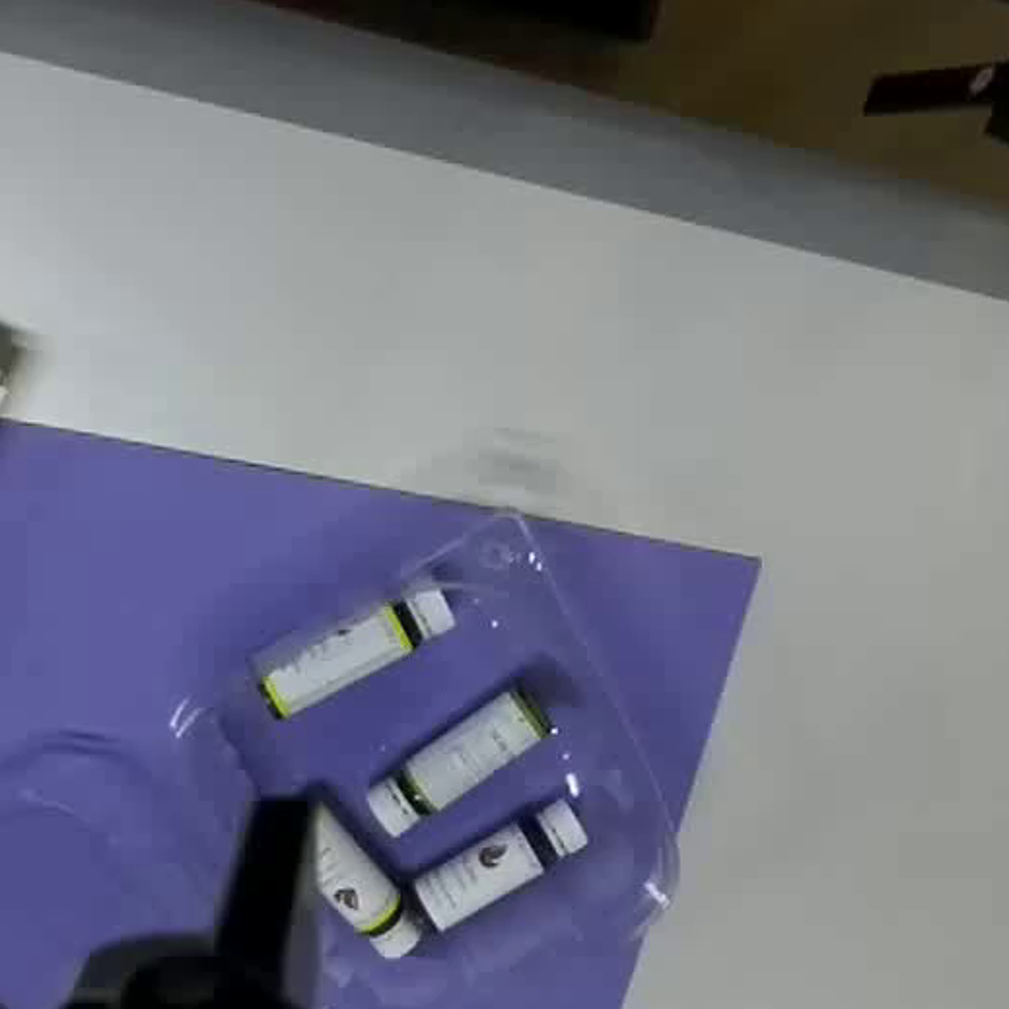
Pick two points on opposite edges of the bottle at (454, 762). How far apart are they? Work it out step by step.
True span ≈ 7.8 cm
Opposite edges: (377, 817), (538, 704)
Apparent span = √((538 - 377)² + (817 - 704)²) = 197 px
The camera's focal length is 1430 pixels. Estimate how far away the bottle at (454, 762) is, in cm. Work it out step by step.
Depth = focal length × true span / apparent span = 1430 × 7.8 / 197 = 56.6 cm
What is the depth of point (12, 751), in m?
0.55
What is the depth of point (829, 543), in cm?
59.0
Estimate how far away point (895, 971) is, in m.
0.68
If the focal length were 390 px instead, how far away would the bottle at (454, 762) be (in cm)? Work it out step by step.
Depth = focal length × true span / apparent span = 390 × 7.8 / 197 = 15.4 cm
